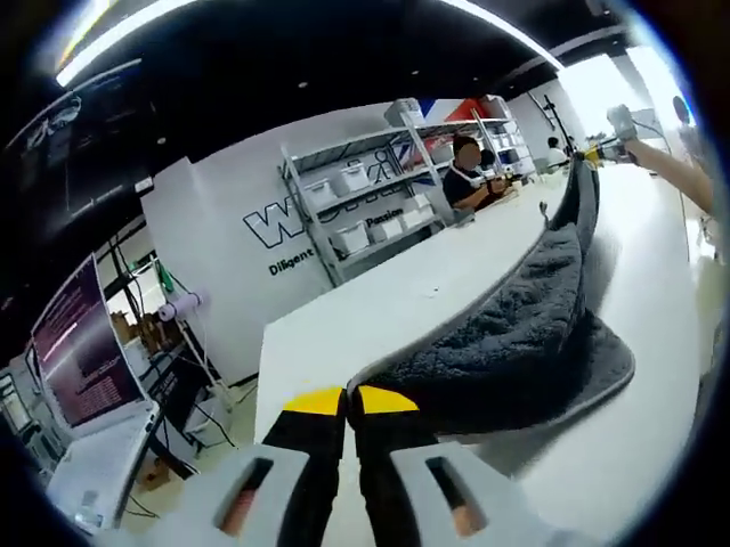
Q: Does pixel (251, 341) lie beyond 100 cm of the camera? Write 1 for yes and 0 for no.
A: 1
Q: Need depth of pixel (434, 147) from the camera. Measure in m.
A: Around 3.230 m.
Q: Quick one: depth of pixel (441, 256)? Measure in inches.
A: It's roughly 32.0 in from the lens.
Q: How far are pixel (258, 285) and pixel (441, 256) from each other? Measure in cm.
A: About 214.8 cm.
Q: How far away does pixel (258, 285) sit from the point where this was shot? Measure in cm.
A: Looks like 244.2 cm.
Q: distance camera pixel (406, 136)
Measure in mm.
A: Its depth is about 2768 mm.
